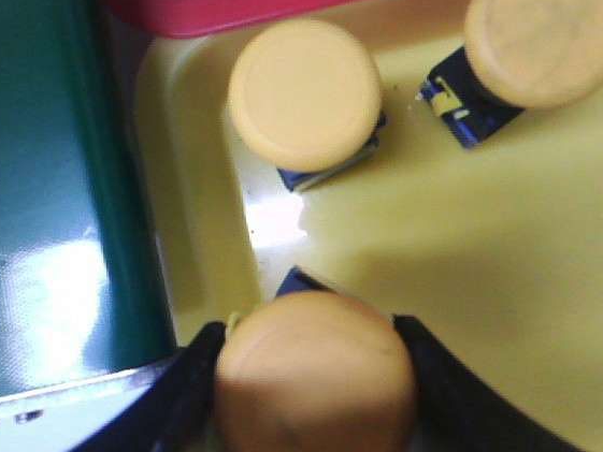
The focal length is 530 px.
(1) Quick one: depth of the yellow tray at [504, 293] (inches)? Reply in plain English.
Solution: The z-distance from the camera to the yellow tray at [504, 293] is 7.9 inches.
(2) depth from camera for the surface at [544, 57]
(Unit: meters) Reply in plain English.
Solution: Along the camera's viewing axis, the surface at [544, 57] is 0.127 meters out.
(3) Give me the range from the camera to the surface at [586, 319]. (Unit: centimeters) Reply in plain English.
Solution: From where the picture was taken, the surface at [586, 319] is about 19.9 centimeters away.
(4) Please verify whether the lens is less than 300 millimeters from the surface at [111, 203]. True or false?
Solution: True
